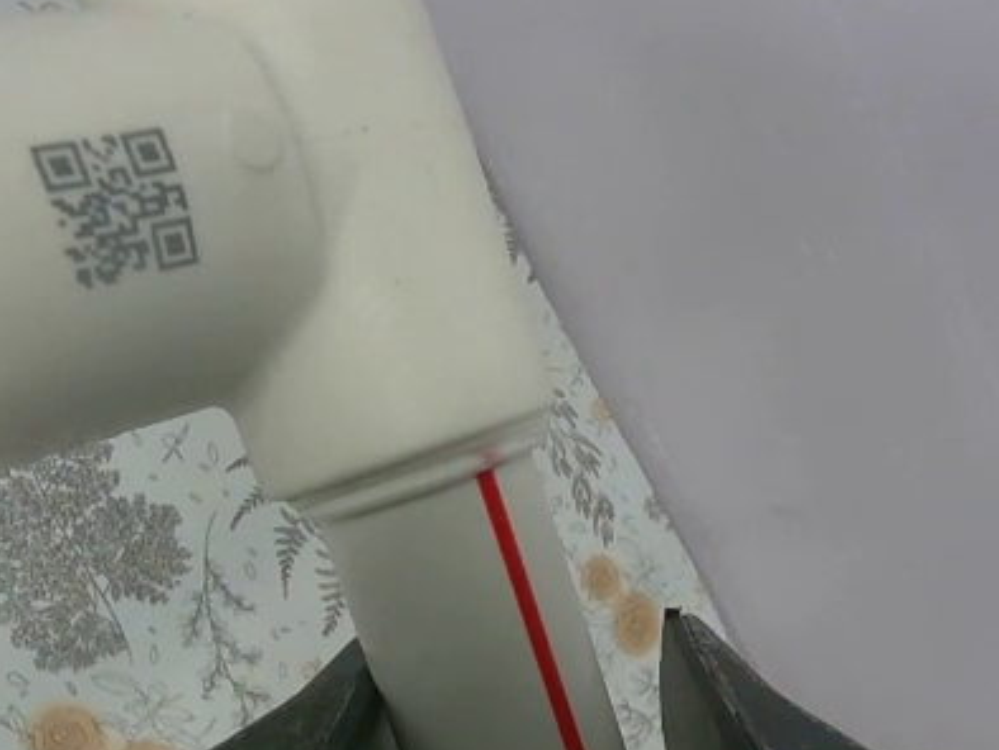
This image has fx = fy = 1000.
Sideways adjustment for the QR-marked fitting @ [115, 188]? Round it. left: 3 centimeters
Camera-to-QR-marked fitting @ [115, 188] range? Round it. about 8 centimeters
